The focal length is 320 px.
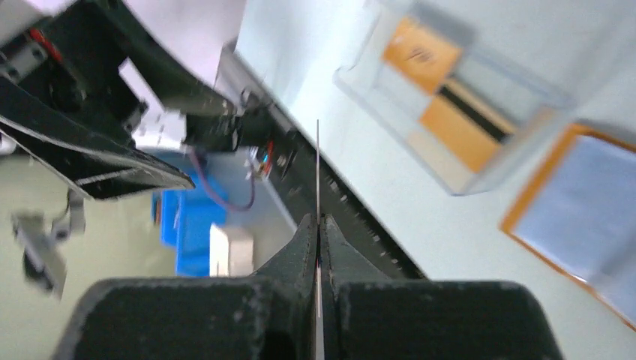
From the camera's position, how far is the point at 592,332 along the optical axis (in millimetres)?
238

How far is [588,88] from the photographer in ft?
0.77

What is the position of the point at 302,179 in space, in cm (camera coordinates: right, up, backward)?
(-2.9, 0.3, -52.8)

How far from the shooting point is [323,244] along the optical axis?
0.336ft

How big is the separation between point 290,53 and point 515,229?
1.425 feet

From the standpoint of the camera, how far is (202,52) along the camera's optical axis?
755 mm

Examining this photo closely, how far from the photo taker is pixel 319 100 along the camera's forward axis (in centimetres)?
49.0

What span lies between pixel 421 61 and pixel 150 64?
0.845ft

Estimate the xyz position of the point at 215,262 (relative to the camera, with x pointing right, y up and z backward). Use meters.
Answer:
(-0.227, -0.176, -0.695)

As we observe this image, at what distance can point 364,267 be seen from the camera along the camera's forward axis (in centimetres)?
8.3

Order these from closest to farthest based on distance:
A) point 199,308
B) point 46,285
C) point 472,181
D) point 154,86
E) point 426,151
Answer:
point 199,308, point 154,86, point 472,181, point 426,151, point 46,285

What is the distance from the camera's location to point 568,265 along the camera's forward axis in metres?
0.24

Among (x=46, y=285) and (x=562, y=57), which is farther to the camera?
(x=46, y=285)

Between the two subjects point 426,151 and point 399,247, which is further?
point 399,247

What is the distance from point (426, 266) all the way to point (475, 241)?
0.219 ft

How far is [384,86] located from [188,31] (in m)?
0.53

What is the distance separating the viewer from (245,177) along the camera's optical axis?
0.69 m
